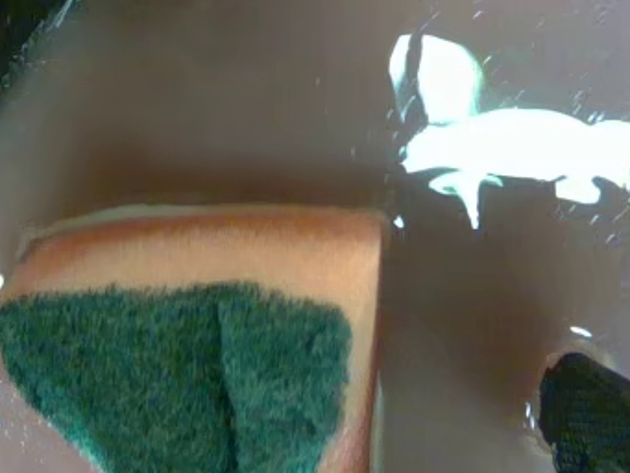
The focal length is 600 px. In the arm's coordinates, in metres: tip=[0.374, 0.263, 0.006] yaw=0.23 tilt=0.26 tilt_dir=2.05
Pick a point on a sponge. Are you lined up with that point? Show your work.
Sponge: at (185, 315)
Where the gripper would land: (262, 382)
Gap right in the image ≈ -0.008 m
Gap up in the image ≈ 0.019 m
Image right, in the arm's axes = (cos(yaw), sin(yaw)) = (cos(0.23), sin(0.23)) = (0.974, 0.228)
Image up, in the arm's axes = (-sin(yaw), cos(yaw)) = (-0.228, 0.974)
Move = gap right × image right + gap up × image up = -0.008 × (0.974, 0.228) + 0.019 × (-0.228, 0.974) = (-0.012, 0.017) m
New position = tip + move = (0.374, 0.263) + (-0.012, 0.017) = (0.362, 0.280) m
Distance to move = √((-0.012)² + 0.017²) = 0.021 m
Lined up (within 0.02 m)? 0.021 ≥ 0.02, so no
